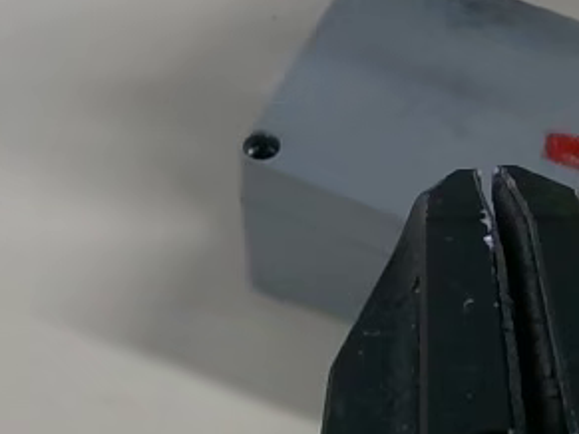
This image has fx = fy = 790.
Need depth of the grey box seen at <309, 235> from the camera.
17.5cm.

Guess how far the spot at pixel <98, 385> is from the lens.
19.4cm.

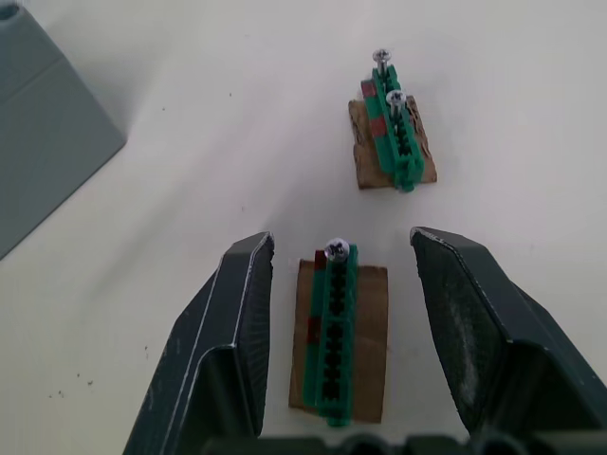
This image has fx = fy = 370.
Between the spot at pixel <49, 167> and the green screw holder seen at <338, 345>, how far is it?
11.5cm.

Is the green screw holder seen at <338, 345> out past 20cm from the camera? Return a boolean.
False

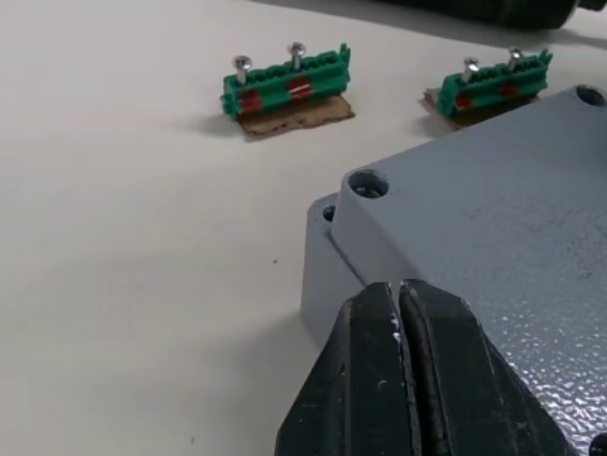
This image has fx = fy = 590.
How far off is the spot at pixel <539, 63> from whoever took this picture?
22.2cm.

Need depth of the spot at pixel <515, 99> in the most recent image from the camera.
22.2cm.

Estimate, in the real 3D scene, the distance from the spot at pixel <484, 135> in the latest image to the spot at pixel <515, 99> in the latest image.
10.5cm.

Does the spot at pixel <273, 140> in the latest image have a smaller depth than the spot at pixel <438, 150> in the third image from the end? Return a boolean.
False

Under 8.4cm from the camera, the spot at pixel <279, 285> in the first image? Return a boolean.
False

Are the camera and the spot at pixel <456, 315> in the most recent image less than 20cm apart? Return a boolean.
True

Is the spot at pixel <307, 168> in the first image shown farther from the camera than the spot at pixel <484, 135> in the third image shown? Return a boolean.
True

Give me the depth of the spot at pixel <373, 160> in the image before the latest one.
13.3cm.

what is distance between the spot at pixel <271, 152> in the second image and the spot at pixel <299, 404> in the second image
8.8cm.

